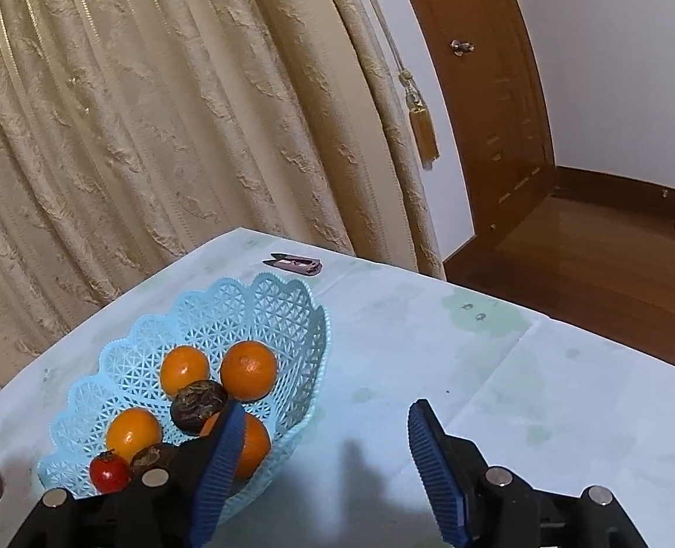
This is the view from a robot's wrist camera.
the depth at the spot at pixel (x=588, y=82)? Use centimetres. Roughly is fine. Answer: around 142 cm
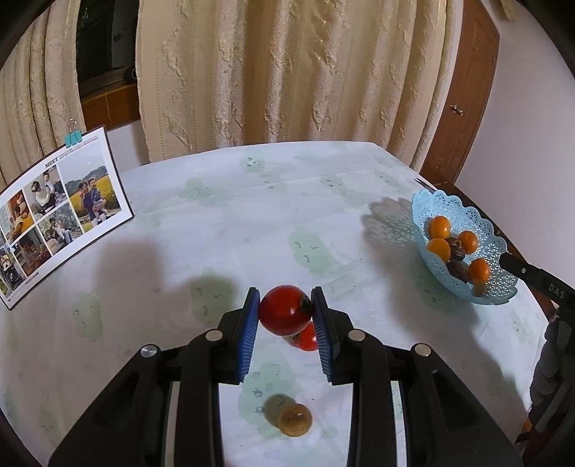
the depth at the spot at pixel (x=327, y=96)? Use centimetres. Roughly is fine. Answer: around 54 cm
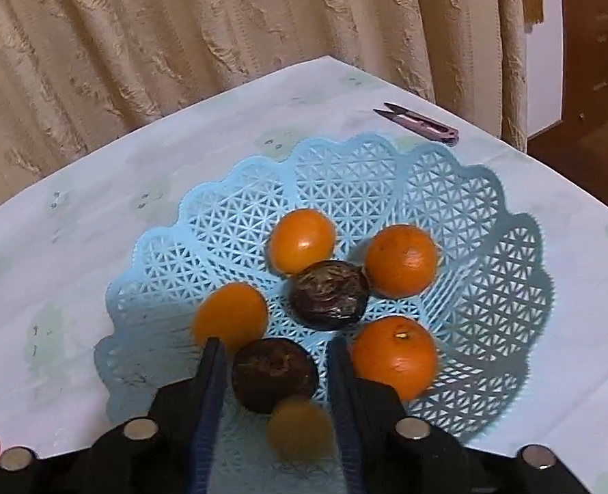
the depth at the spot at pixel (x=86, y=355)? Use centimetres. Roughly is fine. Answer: around 25 cm
